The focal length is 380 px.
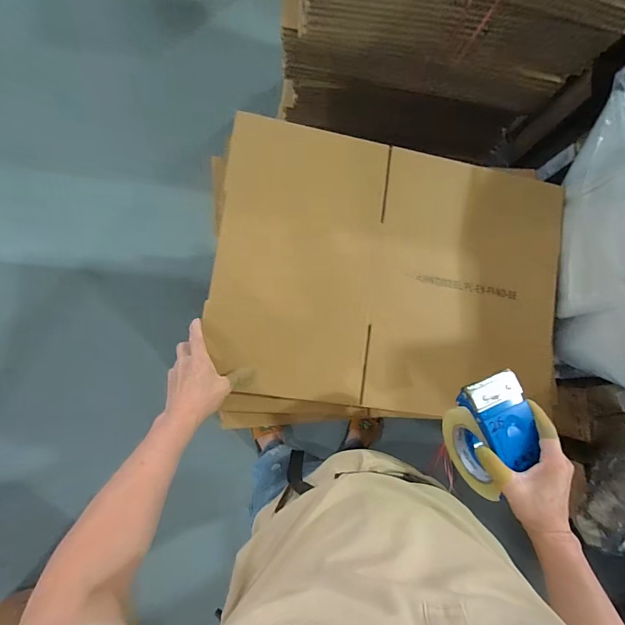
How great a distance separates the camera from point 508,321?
24.92 inches

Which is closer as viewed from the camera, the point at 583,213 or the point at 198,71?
the point at 583,213

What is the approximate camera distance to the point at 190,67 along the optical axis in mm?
1638

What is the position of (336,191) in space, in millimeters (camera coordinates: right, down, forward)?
(45, -213, 683)

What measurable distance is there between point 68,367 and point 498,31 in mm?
1594

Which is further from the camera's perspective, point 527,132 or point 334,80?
point 527,132

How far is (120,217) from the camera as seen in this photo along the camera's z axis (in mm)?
1764

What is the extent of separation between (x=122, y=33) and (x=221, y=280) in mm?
1484

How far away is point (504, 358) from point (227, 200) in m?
0.54

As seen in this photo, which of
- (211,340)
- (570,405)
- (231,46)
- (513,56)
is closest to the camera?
(211,340)

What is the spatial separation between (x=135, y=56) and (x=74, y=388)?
130.7 centimetres

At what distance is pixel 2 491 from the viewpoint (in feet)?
4.34

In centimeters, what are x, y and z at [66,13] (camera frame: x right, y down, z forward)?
(-88.9, -108.4, 151.0)

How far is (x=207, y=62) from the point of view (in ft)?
5.36

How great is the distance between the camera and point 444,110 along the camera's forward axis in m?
0.95

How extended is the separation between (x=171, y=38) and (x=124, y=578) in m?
1.84

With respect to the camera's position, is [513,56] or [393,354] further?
[513,56]

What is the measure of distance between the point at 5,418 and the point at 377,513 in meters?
1.43

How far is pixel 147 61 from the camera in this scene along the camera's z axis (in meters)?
1.61

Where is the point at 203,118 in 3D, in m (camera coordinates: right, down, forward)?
(-0.467, -0.837, 1.733)

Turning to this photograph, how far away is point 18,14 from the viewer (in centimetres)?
148.2

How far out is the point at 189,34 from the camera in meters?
1.58

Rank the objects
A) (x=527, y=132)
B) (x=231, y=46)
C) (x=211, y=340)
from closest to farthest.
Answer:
(x=211, y=340) < (x=527, y=132) < (x=231, y=46)
